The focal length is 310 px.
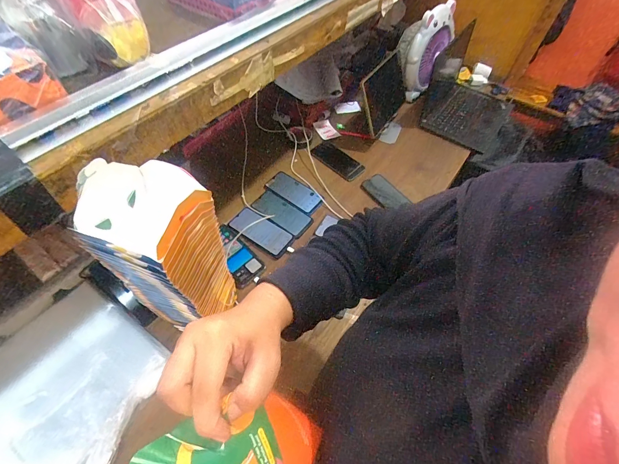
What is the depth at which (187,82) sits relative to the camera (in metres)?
0.442

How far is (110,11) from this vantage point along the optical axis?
0.404 metres

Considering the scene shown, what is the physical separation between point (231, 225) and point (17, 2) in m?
0.507

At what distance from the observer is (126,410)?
1.737 feet

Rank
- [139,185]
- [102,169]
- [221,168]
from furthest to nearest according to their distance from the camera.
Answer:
[221,168], [139,185], [102,169]

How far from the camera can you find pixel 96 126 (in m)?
0.390

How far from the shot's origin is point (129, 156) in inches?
16.63

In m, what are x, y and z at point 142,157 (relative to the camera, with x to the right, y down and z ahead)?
(-0.234, -0.105, 0.437)

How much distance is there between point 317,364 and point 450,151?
29.08 inches

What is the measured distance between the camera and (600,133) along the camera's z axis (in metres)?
1.388

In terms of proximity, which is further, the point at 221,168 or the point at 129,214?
the point at 221,168

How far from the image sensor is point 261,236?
2.519 feet

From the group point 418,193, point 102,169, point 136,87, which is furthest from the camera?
point 418,193

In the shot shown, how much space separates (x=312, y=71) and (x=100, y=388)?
87.5cm

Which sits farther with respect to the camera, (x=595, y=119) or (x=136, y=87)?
(x=595, y=119)

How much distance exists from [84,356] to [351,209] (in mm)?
661

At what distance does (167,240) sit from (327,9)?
0.590 meters

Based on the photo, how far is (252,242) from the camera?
754 mm

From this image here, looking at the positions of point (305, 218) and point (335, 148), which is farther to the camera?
point (335, 148)

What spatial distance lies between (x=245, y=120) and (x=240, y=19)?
315 mm

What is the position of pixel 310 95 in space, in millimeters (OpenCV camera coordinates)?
(2, -410, 933)

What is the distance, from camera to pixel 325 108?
3.232 ft

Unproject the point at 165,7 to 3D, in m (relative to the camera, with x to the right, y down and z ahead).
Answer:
(-0.264, -0.414, 0.573)
